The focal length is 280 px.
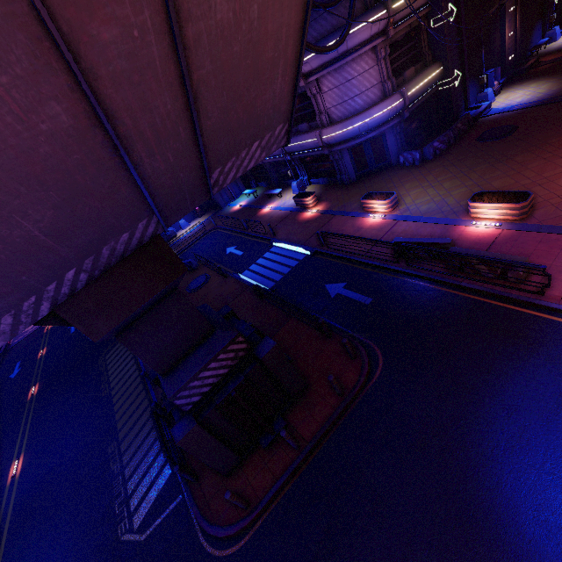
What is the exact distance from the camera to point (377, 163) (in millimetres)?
21797

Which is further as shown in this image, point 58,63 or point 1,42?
point 58,63

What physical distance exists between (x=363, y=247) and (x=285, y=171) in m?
16.7

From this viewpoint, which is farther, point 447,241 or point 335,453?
point 447,241

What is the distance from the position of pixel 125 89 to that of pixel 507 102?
91.5ft

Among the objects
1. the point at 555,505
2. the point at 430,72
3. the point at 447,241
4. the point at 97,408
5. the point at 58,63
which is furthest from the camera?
the point at 430,72

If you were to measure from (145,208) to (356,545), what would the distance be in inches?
366

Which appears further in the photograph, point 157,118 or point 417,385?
point 417,385

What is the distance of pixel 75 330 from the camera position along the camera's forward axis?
2622cm

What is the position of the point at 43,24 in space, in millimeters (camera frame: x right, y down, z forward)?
(-2450, -2649, 2898)

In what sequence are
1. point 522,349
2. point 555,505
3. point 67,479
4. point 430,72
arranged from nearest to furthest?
point 555,505 < point 522,349 < point 67,479 < point 430,72

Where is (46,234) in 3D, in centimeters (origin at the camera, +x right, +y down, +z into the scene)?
(-385, -77, 460)

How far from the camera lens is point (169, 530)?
9.09 metres

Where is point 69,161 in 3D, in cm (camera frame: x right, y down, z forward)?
(-305, -173, 406)

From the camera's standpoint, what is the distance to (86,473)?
12.5 m

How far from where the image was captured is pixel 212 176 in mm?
6719

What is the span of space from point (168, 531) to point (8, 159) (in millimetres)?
11128

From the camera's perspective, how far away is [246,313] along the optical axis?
1578 cm

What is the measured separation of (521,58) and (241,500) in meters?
40.2

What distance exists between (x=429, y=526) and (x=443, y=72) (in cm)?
2628

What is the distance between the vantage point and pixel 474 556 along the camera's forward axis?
5.94 metres

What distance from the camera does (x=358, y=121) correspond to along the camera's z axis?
18.7m

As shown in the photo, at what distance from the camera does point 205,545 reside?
8.32 metres
